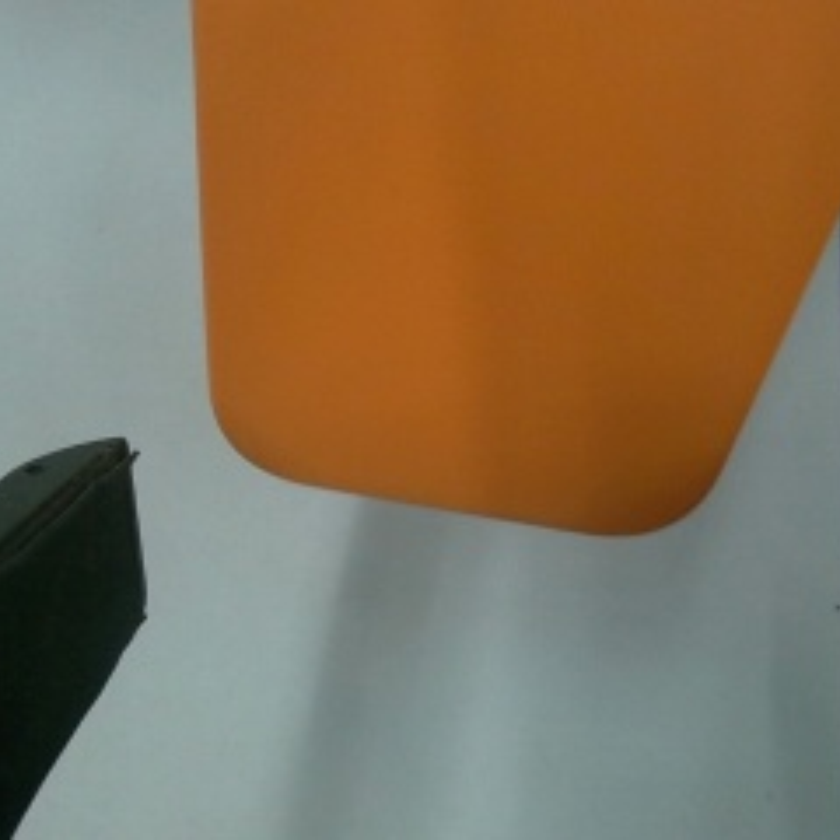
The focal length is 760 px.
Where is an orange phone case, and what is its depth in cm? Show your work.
Position in the image: (530, 183)
Endpoints: (208, 266), (810, 266)
Size in pixels = 810 - 208 = 602 px
Real size ~ 7.2 cm
Depth = focal length * real size / size in pixels = 760 * 7.2 / 602 = 9.1 cm
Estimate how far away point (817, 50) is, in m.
0.075
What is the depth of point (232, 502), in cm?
17.8
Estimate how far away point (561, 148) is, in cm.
8.3
